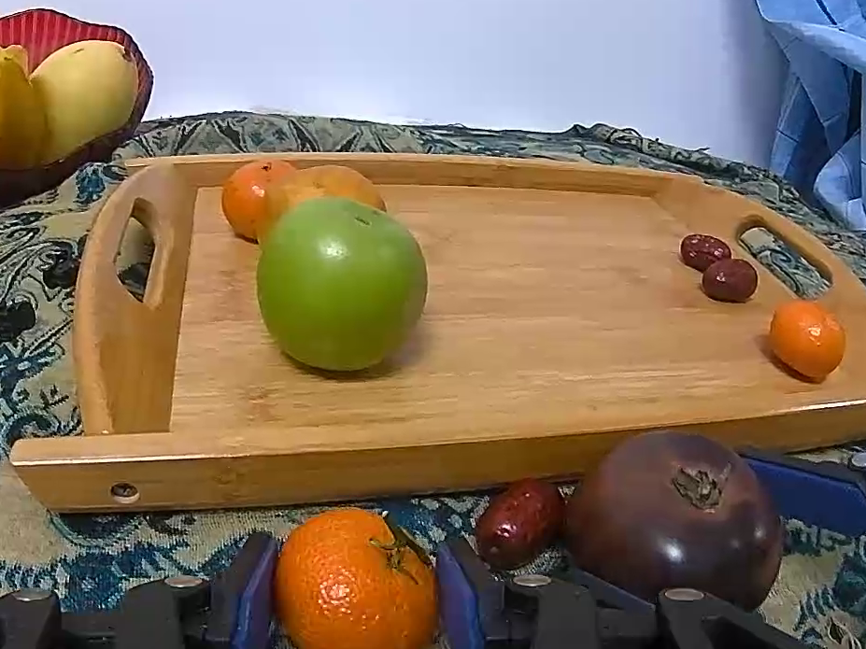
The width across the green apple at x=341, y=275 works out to 6 centimetres.
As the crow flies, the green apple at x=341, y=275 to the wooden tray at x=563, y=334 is 11 centimetres.
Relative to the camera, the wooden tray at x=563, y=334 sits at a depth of 29 centimetres.
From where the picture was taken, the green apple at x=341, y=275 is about 22 centimetres away.
